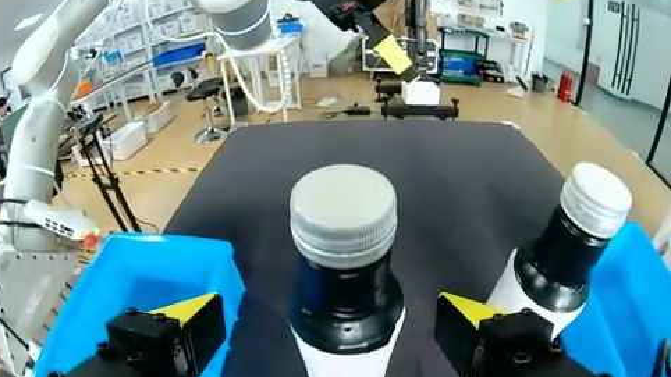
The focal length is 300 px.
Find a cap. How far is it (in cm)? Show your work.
Pixel: (341, 203)
Opposite edges: (291, 217), (396, 217)
Span in the image = 396 − 291 = 105 px
True span ≈ 3.6 cm
Depth = focal length × true span / span in the image = 300 × 3.6 / 105 = 10.3 cm
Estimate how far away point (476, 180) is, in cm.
45.1
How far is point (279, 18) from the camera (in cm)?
355.5
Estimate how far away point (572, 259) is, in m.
0.116
